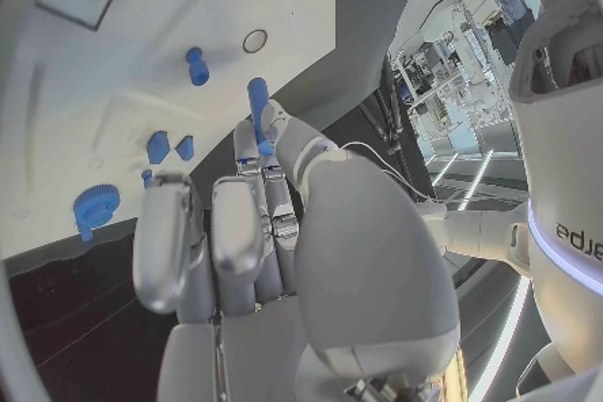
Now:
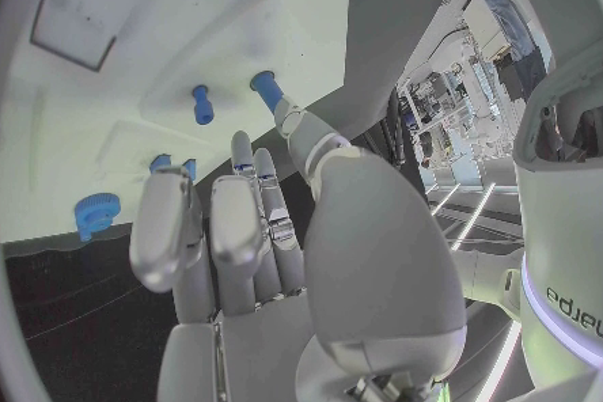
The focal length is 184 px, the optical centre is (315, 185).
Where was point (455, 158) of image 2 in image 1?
[452, 127]
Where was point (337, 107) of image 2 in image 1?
[330, 76]
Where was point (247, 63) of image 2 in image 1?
[240, 21]
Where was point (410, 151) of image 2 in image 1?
[407, 122]
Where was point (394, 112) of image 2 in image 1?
[388, 81]
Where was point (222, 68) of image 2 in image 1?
[215, 28]
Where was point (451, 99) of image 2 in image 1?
[445, 68]
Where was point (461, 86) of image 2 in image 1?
[454, 54]
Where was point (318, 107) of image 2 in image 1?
[311, 76]
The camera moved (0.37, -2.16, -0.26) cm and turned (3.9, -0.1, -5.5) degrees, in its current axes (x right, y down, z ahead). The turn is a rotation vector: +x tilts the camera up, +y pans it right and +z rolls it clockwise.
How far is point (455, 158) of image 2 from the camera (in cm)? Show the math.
In image 1: (452, 127)
Lens distortion: too large to triangulate
Estimated depth ≈ 326.2 cm
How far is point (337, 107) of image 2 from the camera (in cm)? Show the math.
In image 1: (330, 76)
Lens distortion: too large to triangulate
Estimated depth ≈ 31.1 cm
